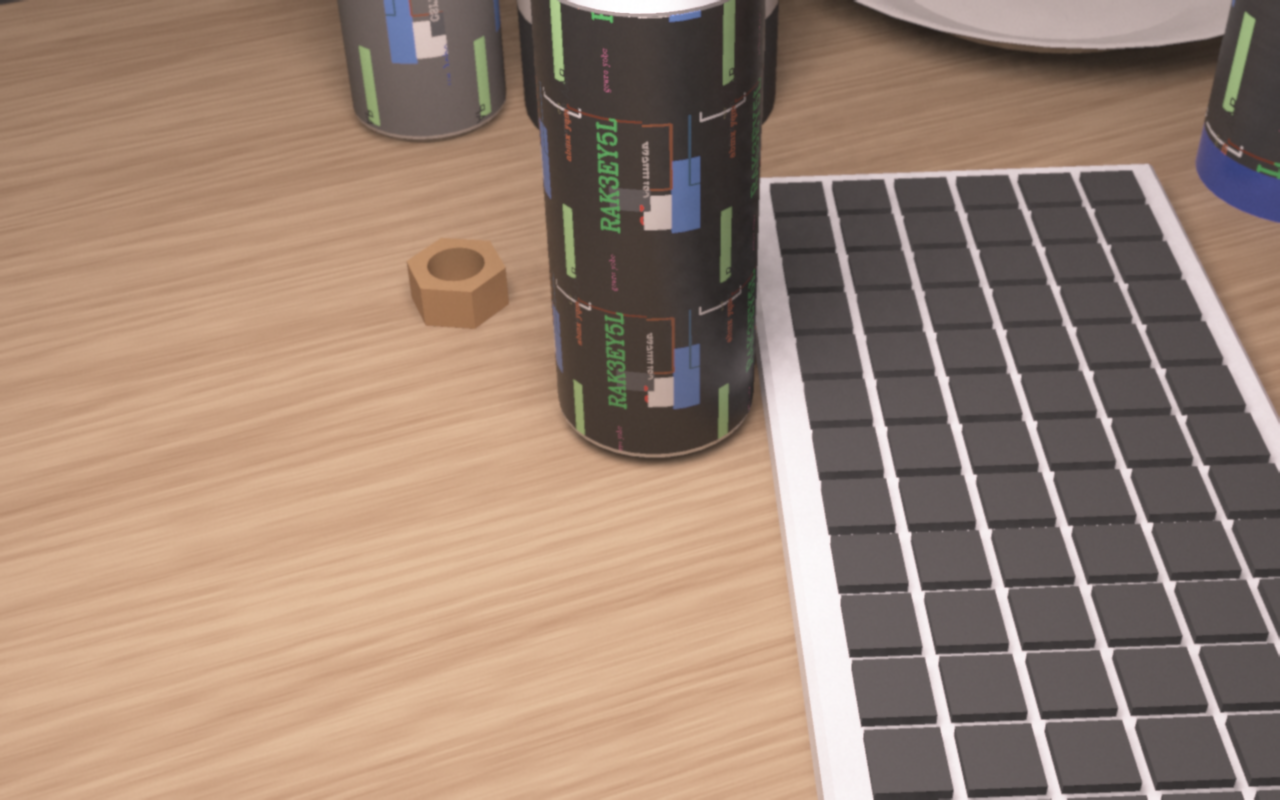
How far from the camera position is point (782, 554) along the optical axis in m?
0.41

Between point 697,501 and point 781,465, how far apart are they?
0.03 meters

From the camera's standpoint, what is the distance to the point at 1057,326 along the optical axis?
44.4 cm

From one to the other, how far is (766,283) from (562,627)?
12.9 centimetres

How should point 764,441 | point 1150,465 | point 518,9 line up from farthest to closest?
point 518,9 > point 764,441 > point 1150,465

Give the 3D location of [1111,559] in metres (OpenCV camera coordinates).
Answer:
(0.108, 0.037, 0.378)

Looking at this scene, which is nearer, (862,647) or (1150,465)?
(862,647)

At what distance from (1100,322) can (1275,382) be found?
52 millimetres

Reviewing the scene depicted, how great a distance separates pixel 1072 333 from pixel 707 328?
0.11 metres

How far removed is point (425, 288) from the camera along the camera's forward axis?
0.47 metres

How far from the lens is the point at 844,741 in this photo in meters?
0.34

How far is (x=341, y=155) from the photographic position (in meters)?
0.55

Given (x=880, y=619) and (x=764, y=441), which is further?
(x=764, y=441)

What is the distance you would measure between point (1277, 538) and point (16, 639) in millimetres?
296

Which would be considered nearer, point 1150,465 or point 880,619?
point 880,619

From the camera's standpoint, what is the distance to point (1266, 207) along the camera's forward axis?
20.01 inches

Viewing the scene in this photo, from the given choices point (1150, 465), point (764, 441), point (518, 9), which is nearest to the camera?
point (1150, 465)

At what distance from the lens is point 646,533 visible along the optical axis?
0.41 m

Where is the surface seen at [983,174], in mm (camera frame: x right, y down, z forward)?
(106, -70, 508)

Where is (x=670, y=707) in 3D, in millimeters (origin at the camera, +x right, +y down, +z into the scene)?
(7, 69, 369)

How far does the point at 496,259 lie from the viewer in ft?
1.57

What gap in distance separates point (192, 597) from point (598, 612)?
9.9cm

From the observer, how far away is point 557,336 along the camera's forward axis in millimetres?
424
